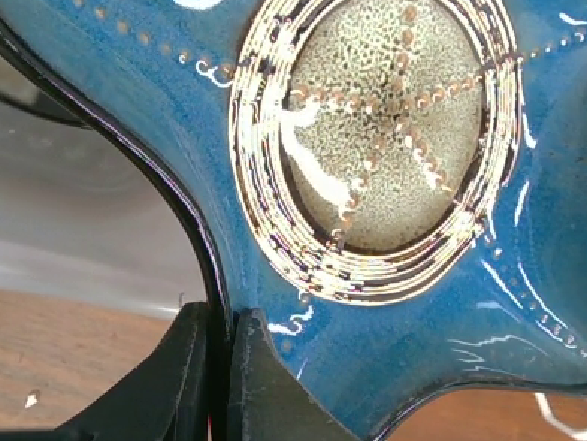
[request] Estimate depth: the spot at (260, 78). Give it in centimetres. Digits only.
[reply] 14.6
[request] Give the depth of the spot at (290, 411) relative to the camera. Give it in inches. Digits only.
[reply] 3.2
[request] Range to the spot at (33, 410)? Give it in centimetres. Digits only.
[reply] 30.9
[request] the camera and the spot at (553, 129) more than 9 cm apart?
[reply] yes
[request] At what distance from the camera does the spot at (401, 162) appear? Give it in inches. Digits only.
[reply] 6.7
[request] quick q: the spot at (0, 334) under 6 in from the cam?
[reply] no
